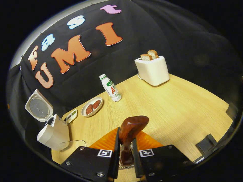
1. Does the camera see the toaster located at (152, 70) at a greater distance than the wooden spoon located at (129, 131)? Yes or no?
Yes.
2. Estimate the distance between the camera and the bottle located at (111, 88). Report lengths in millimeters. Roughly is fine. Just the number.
439
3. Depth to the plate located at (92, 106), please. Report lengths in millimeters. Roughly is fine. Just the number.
575
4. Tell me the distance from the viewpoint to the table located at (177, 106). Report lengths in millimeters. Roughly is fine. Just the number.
246
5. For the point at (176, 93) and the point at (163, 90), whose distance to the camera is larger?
point at (163, 90)
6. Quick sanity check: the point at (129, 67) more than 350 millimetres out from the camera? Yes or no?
Yes.
